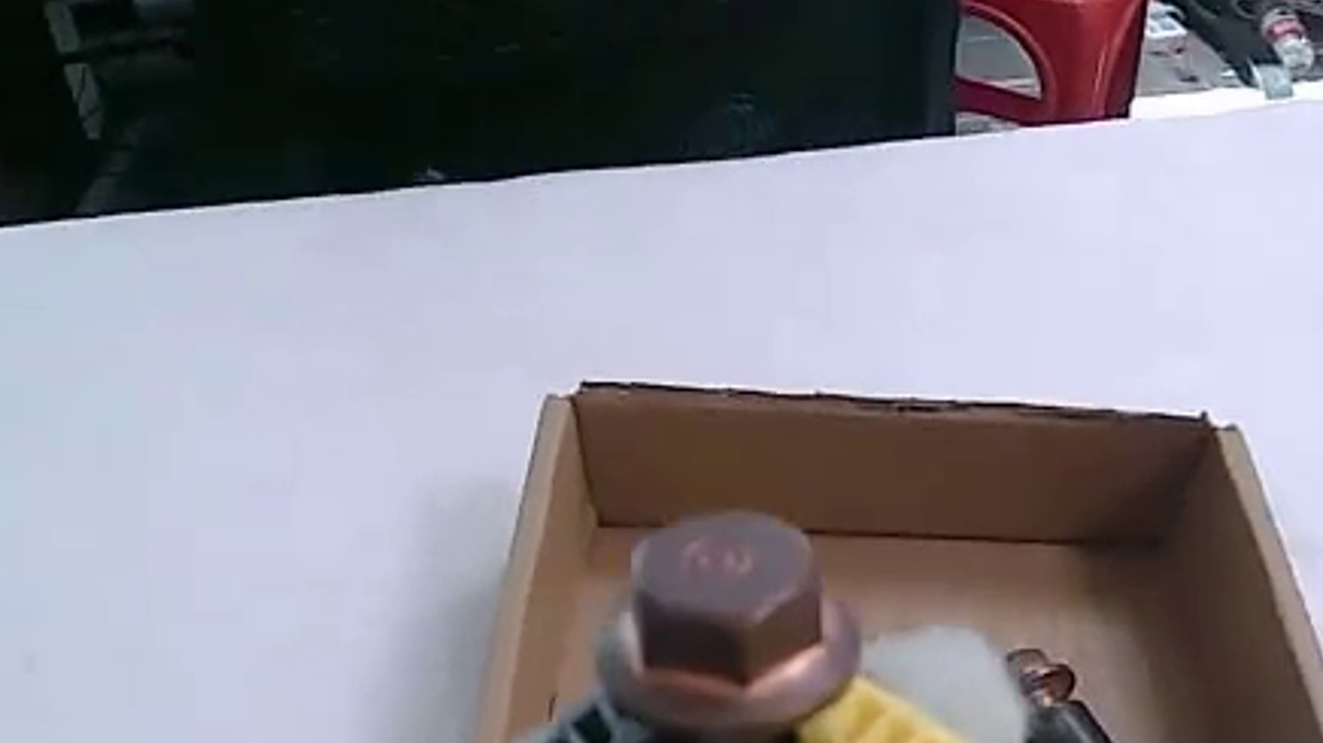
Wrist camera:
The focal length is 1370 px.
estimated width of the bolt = 16 mm
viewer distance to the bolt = 115 mm
